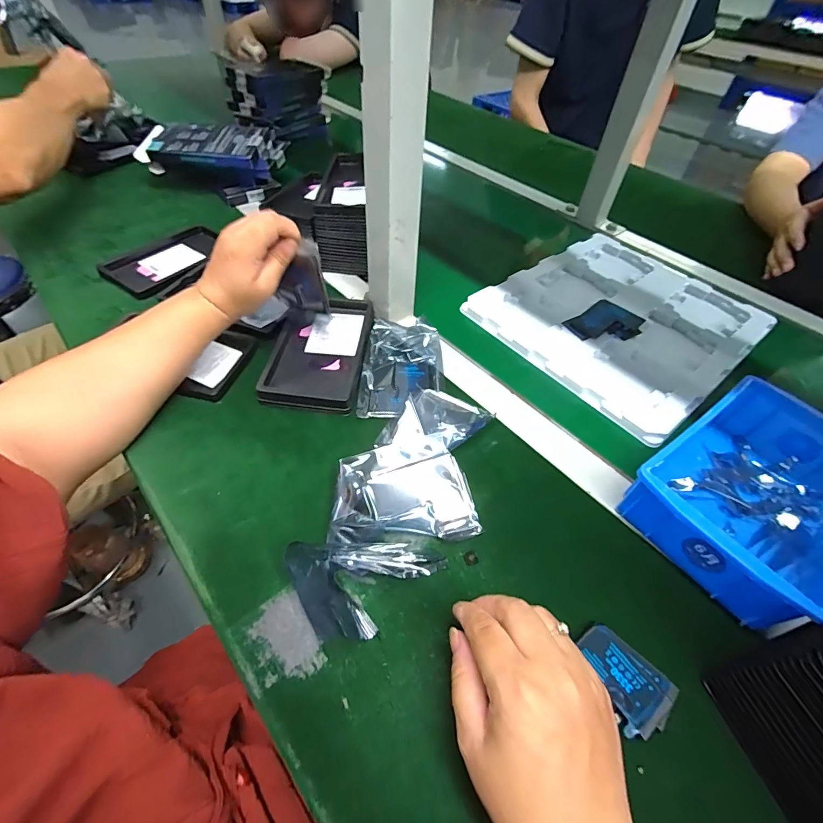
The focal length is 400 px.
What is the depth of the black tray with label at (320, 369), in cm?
44.0
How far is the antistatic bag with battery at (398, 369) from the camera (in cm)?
43.4
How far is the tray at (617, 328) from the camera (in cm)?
52.3
